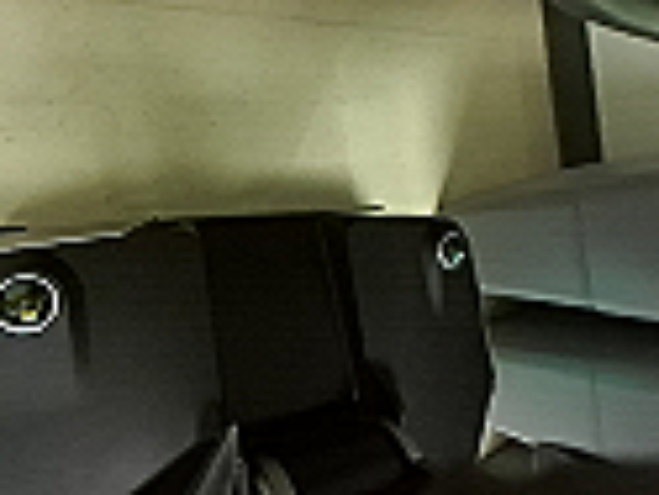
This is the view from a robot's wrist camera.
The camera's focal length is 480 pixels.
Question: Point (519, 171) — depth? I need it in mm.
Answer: About 1284 millimetres.

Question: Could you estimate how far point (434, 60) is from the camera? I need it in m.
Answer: Approximately 1.124 metres.

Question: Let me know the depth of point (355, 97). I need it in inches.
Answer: Around 39.4 inches.

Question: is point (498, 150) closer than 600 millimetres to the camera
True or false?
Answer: false

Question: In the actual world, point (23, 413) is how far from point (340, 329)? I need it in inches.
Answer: I'd say 14.3 inches.

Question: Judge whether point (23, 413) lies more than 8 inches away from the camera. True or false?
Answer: true

